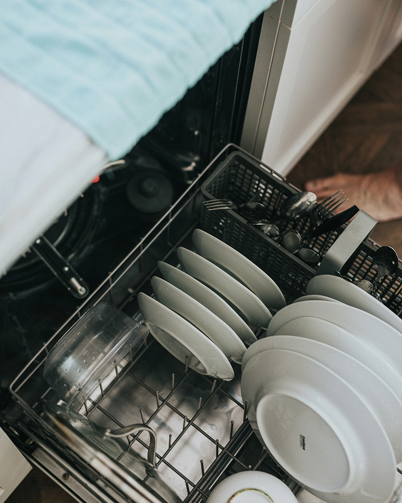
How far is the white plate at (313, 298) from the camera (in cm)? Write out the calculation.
Opposite edges: (293, 302), (339, 301)
True span across the view ≈ 6.7 cm
Span in the image = √((339 - 293)² + (302 - 301)²) = 46 px
Focal length ≈ 520 px
Depth = focal length × true span / span in the image = 520 × 6.7 / 46 = 75.7 cm
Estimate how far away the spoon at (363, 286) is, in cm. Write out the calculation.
Opposite edges: (353, 281), (372, 292)
True span across the view ≈ 3.4 cm
Span in the image = √((372 - 353)² + (292 - 281)²) = 22 px
Depth = focal length × true span / span in the image = 520 × 3.4 / 22 = 80.4 cm
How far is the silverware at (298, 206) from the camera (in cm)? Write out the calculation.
Opposite edges: (275, 222), (316, 202)
True span across the view ≈ 7.5 cm
Span in the image = √((316 - 275)² + (222 - 202)²) = 46 px
Depth = focal length × true span / span in the image = 520 × 7.5 / 46 = 84.8 cm
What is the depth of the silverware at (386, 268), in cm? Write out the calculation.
Opposite edges: (390, 247), (374, 289)
True span across the view ≈ 6.9 cm
Span in the image = √((390 - 374)² + (289 - 247)²) = 45 px
Depth = focal length × true span / span in the image = 520 × 6.9 / 45 = 79.7 cm
